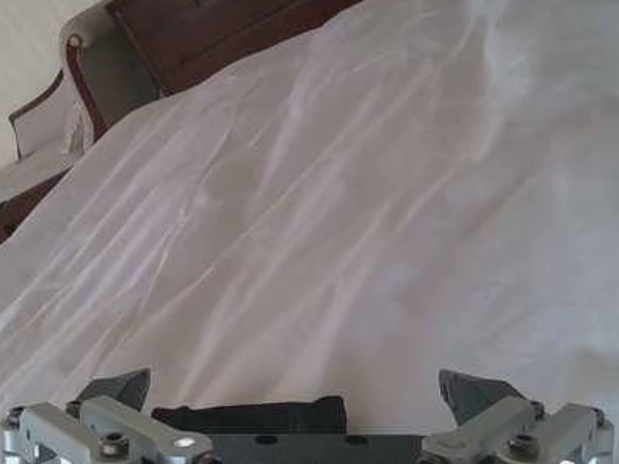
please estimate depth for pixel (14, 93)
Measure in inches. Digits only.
142.3
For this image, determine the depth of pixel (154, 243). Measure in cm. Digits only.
70.7
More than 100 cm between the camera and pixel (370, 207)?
no
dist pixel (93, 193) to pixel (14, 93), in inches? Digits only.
118.6
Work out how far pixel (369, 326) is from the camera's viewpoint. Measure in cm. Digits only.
40.6
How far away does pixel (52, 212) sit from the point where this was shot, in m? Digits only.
1.079
